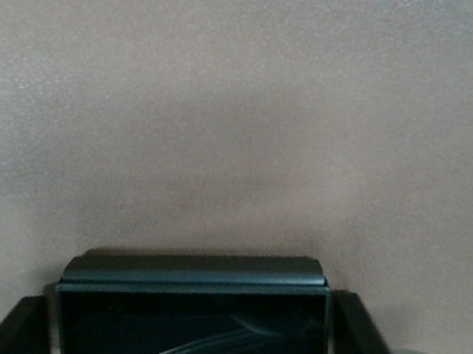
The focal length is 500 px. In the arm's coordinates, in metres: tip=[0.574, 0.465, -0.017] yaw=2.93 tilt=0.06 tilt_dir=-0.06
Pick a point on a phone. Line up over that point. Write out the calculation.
Phone: at (190, 348)
Where the gripper would land: (191, 305)
Error right in the image ≈ 0.004 m
Error up in the image ≈ 0.005 m (measured in the arm's xy plane; from this camera angle, the point appears below the landing spot)
Image right, in the arm's axes = (cos(yaw), sin(yaw)) = (cos(2.93), sin(2.93)) = (-0.978, 0.210)
Image up, in the arm's axes = (-sin(yaw), cos(yaw)) = (-0.210, -0.978)
Move = error right × image right + error up × image up = 0.004 × (-0.978, 0.210) + 0.005 × (-0.210, -0.978) = (-0.005, -0.004) m
Goal = tip + move = (0.574, 0.465) + (-0.005, -0.004) = (0.569, 0.461) m
Length of the move = √((-0.005)² + (-0.004)²) = 0.006 m
Lined up to begin with (within 0.02 m)? 0.006 < 0.02, so yes
